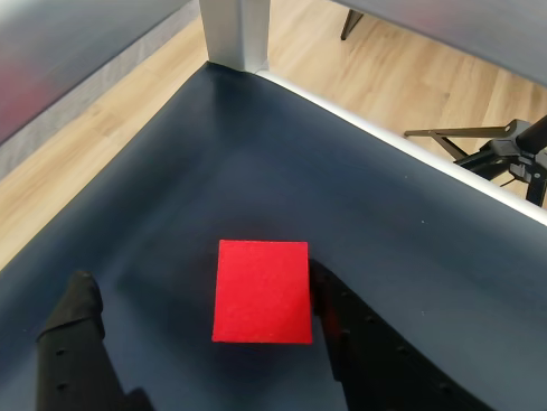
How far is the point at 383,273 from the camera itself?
0.546 feet

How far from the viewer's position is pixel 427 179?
0.19 metres

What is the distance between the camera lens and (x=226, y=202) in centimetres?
17.7

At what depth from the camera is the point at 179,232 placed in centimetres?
16.9

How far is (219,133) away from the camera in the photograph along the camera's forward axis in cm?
19.4

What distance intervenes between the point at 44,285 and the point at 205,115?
0.11 m

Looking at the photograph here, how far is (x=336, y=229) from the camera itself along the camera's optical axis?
0.17 metres

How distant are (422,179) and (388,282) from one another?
0.05 m

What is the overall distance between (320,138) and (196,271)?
0.09m

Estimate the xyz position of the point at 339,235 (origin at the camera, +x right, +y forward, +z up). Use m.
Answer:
(0.029, 0.173, -0.013)

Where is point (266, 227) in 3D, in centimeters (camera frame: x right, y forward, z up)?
(-0.3, 17.2, -1.0)

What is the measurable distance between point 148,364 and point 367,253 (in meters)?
0.10

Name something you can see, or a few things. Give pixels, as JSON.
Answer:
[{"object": "red cube", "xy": [261, 292]}, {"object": "metal frame post", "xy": [235, 19]}, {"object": "black tripod", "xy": [512, 151]}]

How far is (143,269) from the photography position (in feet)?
0.53

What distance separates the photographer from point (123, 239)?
0.17 metres
